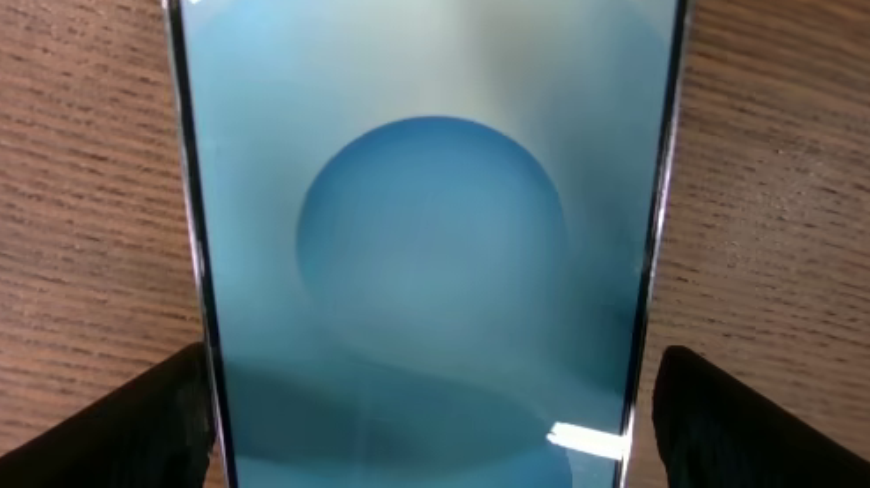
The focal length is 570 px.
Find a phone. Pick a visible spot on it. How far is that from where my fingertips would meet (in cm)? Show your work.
Where the fingertips would meet: pixel (440, 375), depth ≈ 9.5 cm
Phone: pixel (428, 59), depth ≈ 7.6 cm
Forward = object depth − fingertip depth = 7.6 − 9.5 = -1.9 cm
Right of the fingertips ≈ -0.1 cm
Down from the fingertips ≈ -4.9 cm
Distance = √(forward² + right² + down²) = √((-1.9)² + (-0.1)² + (-4.9)²) = 5.3 cm
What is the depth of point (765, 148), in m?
0.096
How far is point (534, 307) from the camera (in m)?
0.087
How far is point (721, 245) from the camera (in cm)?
10.1
